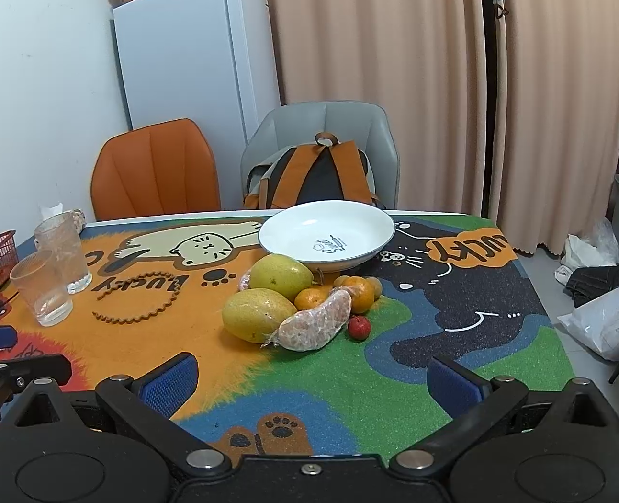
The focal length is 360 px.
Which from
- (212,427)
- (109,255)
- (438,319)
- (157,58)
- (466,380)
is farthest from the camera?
(157,58)

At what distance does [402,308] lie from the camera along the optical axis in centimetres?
42.7

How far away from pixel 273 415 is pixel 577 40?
198.5cm

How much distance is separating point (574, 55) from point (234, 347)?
1.926 metres

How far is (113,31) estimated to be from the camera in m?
1.096

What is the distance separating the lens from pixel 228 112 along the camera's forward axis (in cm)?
122.4

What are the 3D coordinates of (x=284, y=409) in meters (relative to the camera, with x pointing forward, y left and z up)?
(0.315, 0.024, -0.149)

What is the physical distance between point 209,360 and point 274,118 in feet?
2.866

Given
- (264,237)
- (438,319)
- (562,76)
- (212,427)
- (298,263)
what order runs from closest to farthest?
1. (212,427)
2. (438,319)
3. (298,263)
4. (264,237)
5. (562,76)

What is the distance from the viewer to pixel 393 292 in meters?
0.454

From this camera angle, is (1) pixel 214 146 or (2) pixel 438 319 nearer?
(2) pixel 438 319

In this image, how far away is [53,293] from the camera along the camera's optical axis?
0.446 meters

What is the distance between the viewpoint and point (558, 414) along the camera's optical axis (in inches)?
2.45

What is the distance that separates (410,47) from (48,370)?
1.698 meters

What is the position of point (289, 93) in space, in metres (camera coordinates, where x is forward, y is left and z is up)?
(1.595, 0.096, 0.757)

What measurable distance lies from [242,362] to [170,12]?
1286 mm

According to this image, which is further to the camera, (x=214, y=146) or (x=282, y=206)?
(x=214, y=146)

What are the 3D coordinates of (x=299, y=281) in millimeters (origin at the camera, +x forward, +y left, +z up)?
(424, 11, -36)

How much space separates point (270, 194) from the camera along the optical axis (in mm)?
942

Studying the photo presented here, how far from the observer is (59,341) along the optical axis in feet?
1.368

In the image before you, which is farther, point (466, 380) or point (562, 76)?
point (562, 76)

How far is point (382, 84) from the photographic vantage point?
1.498m

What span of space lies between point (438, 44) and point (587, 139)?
3.063ft
